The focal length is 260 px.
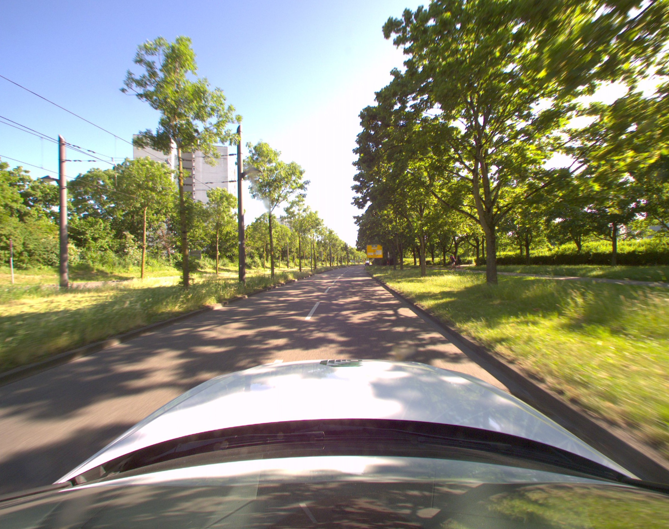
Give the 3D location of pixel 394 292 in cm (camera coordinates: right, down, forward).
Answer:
(284, 130, 1231)

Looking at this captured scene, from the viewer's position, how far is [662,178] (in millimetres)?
16644

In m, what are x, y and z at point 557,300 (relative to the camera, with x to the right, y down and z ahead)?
(5.62, 0.89, 6.49)

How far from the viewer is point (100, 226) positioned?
30.0m

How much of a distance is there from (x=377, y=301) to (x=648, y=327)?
6550 millimetres

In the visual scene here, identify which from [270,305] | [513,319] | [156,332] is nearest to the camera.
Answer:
[513,319]

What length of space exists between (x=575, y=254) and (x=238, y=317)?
37755 millimetres

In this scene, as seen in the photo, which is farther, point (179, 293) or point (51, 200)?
point (51, 200)

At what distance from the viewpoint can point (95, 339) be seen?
4831 millimetres

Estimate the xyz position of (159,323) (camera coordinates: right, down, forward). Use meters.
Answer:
(-4.14, 1.37, 6.24)

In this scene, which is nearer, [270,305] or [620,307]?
[620,307]

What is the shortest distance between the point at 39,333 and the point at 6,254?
2714 cm

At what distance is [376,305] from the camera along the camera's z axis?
9.14 meters

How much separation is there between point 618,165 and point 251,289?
12886mm

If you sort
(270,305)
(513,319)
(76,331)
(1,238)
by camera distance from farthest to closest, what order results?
(1,238), (270,305), (513,319), (76,331)

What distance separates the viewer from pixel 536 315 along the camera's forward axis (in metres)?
5.91

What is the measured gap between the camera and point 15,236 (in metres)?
20.9

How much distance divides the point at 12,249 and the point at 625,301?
110 feet

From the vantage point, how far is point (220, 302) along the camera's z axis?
941 centimetres

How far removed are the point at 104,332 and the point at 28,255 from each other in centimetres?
2797

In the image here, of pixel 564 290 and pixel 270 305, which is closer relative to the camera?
pixel 564 290

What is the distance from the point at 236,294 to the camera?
36.3 feet

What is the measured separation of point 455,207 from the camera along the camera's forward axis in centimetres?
1145
